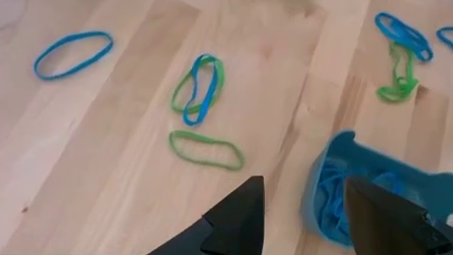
Tell me whether the blue basket @ [437, 190] is left or right of the end effector. Tell me briefly.
=> Right!
What distance separates the blue basket @ [437, 190] from the camera? Use m. A rough figure will do. Tell me briefly.
=> Around 0.33 metres.
